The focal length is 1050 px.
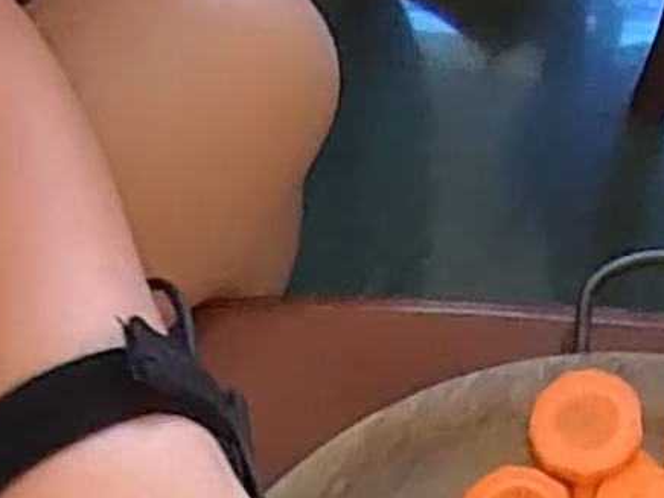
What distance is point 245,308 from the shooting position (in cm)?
44.5

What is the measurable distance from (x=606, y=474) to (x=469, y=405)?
0.053m

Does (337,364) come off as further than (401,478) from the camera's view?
Yes

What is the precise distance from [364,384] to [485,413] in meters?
0.076

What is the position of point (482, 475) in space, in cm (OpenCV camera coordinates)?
(5.1, 7.6, 35.4)

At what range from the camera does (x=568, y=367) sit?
14.71 inches

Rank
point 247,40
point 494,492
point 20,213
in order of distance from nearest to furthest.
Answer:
point 20,213 < point 494,492 < point 247,40

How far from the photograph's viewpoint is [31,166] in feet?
1.001

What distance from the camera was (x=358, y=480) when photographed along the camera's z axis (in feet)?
1.177

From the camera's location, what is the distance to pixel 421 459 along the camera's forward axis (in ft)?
1.181

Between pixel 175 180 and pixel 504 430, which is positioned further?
pixel 175 180

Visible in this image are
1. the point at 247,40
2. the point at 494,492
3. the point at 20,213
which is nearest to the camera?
the point at 20,213

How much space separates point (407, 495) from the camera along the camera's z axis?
0.354 metres

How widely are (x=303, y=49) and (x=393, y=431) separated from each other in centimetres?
16.4

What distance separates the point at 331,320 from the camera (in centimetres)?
43.9

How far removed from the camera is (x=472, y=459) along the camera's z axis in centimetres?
35.7

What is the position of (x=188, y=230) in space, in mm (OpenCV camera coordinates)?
(-61, -8, 447)

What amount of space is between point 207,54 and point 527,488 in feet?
0.674

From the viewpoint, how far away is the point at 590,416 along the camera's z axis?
35.8 centimetres

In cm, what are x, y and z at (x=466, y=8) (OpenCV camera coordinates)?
(15.5, -27.7, 120.1)

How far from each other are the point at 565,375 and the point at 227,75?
177 mm

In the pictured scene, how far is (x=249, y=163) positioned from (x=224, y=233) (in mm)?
33
